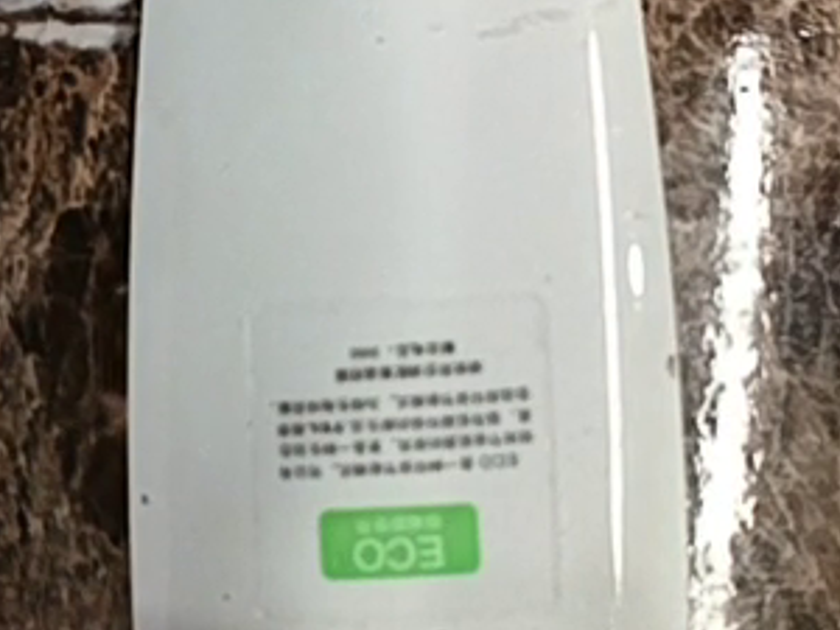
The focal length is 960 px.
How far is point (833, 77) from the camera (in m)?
0.113
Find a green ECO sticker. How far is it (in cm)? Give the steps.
Position in the image: (371, 541)
Edge pixels: (323, 546), (477, 540)
Span in the image = √((477 - 323)² + (546 - 540)²) = 154 px
True span ≈ 1.4 cm
Depth = focal length × true span / span in the image = 960 × 1.4 / 154 = 8.7 cm
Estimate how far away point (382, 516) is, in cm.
8.7
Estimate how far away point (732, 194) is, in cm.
11.0
